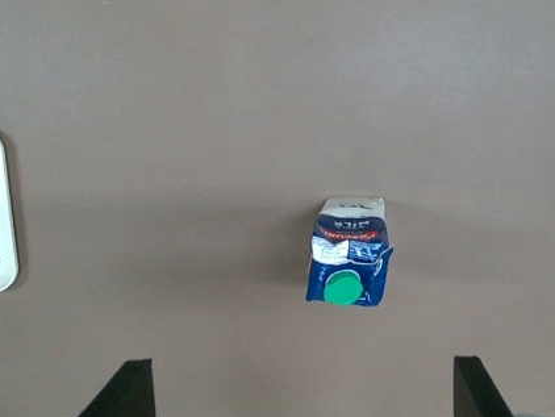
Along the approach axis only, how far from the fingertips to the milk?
28.3 cm
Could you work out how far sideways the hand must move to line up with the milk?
2.5 cm to the right
